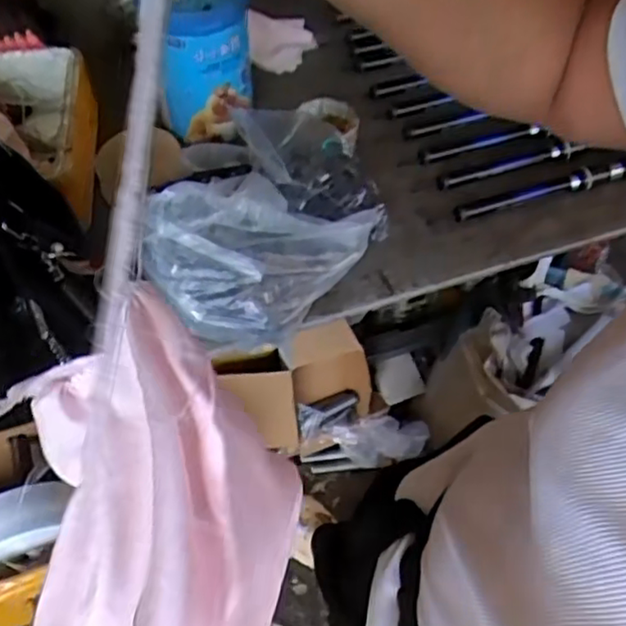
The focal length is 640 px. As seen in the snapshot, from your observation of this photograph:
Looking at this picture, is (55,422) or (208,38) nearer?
(55,422)

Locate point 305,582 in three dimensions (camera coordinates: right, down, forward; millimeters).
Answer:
(-15, 513, 1224)

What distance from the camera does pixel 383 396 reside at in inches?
51.71

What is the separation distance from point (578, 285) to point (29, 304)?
36.85 inches

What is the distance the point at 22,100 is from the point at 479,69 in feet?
2.05

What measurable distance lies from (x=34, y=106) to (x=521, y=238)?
0.62 metres

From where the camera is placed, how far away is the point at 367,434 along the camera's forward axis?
1.28 meters

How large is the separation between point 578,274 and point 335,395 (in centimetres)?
50.4

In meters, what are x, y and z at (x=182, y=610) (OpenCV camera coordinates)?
(-0.036, 0.082, 0.177)

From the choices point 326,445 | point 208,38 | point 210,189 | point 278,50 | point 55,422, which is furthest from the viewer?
point 326,445

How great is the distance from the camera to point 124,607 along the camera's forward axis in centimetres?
19.6

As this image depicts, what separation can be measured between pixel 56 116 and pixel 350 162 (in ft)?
1.24

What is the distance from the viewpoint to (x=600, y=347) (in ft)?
0.92

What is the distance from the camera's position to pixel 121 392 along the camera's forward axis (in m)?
0.20

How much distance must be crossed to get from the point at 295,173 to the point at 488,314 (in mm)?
537

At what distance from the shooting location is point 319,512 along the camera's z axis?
1244 mm

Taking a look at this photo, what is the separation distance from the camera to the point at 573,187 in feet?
2.52

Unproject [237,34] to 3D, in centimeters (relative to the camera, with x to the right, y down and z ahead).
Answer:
(-8.6, -31.8, 73.2)

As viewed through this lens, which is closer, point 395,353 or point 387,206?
point 387,206

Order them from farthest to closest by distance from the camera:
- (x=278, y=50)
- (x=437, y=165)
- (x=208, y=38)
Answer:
(x=278, y=50), (x=437, y=165), (x=208, y=38)

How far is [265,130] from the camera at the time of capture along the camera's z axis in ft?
2.12

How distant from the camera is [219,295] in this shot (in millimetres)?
631
